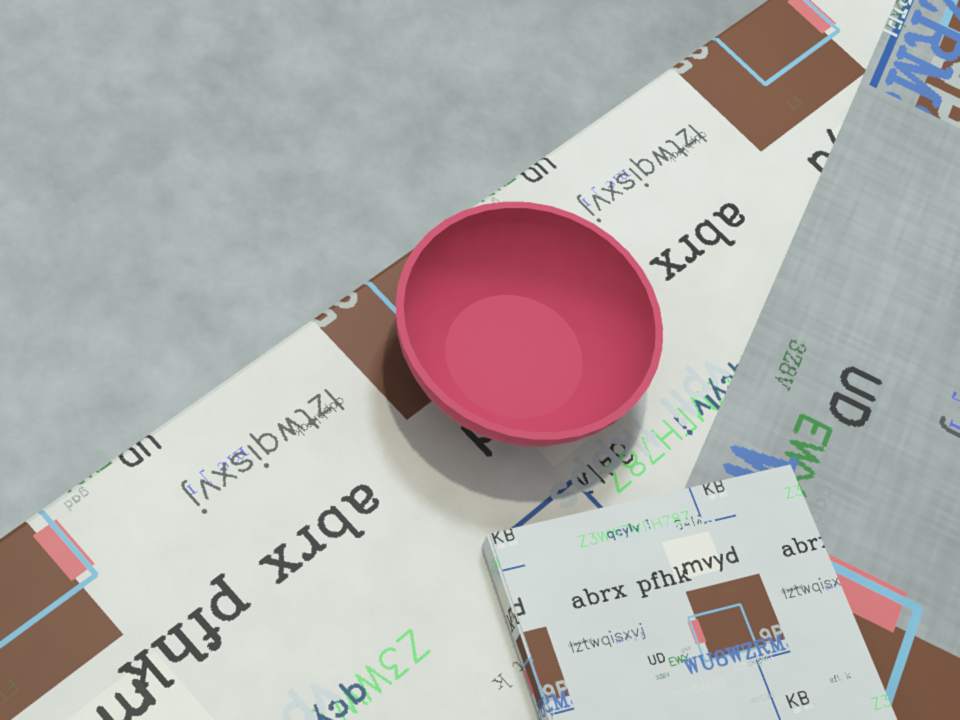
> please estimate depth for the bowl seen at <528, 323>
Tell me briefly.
The depth of the bowl seen at <528, 323> is 734 mm.
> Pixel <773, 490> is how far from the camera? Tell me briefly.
Pixel <773, 490> has a depth from the camera of 710 mm.
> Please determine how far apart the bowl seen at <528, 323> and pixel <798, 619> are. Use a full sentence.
The distance from the bowl seen at <528, 323> to pixel <798, 619> is 157 mm.
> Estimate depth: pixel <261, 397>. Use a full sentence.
The estimated depth of pixel <261, 397> from the camera is 701 mm.
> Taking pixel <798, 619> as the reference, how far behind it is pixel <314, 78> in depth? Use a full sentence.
Seen from the camera, pixel <314, 78> lies further off than pixel <798, 619> by about 1182 mm.
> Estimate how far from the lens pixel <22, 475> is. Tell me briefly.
The camera's distance to pixel <22, 475> comes out to 1607 mm.
